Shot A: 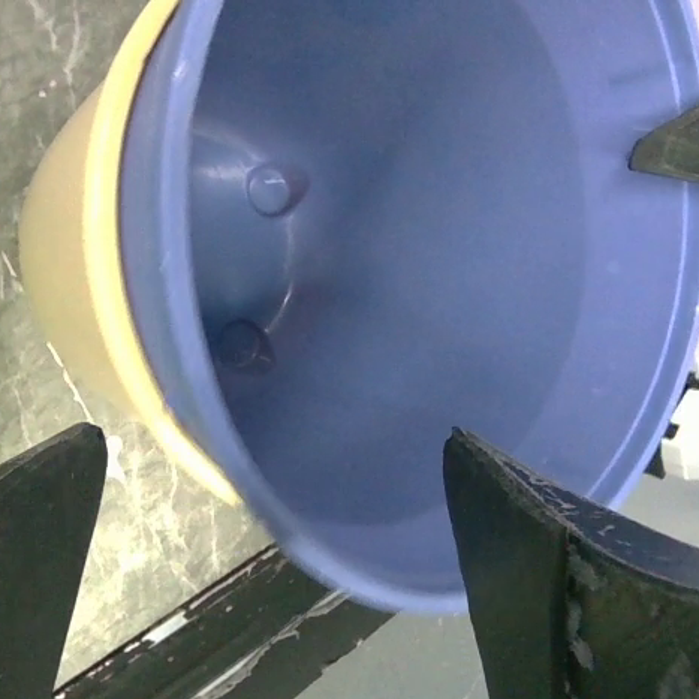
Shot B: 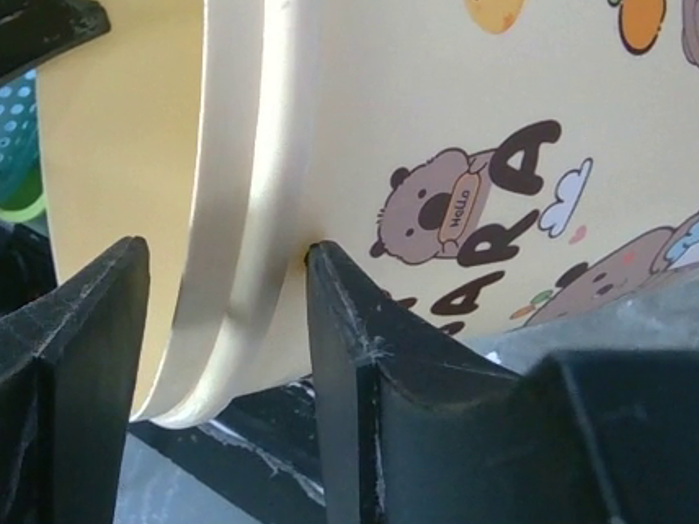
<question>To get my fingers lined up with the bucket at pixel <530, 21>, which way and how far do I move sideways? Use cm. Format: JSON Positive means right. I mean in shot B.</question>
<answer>{"right_cm": 6.5}</answer>
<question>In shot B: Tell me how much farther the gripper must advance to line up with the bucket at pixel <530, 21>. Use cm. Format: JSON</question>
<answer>{"estimate_cm": 4.1}</answer>
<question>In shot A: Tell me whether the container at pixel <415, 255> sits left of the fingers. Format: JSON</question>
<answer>{"estimate": false}</answer>
